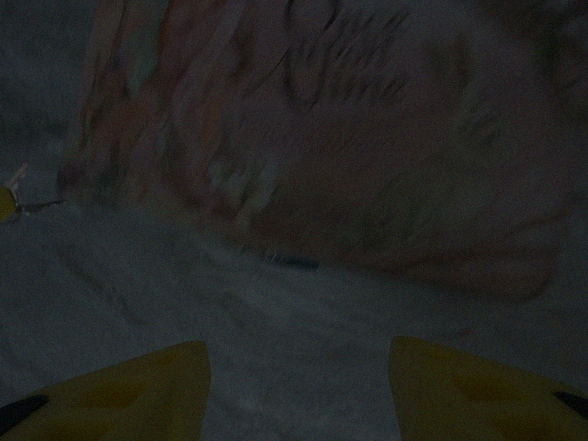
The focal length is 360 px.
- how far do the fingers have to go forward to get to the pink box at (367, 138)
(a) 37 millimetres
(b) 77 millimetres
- (b) 77 millimetres
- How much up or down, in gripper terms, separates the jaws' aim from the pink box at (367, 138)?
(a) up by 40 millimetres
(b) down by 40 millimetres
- (a) up by 40 millimetres
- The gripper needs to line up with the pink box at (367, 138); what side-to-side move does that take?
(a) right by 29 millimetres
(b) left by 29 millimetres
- (a) right by 29 millimetres
